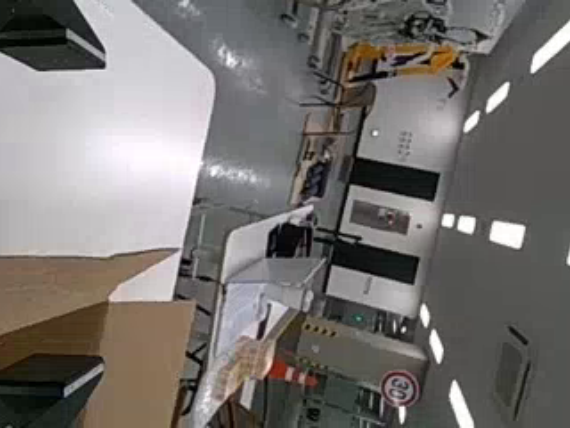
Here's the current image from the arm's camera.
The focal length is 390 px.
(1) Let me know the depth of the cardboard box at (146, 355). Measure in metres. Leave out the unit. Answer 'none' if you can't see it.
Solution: 0.30
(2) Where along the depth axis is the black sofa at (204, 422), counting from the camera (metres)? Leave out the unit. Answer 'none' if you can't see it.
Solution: none
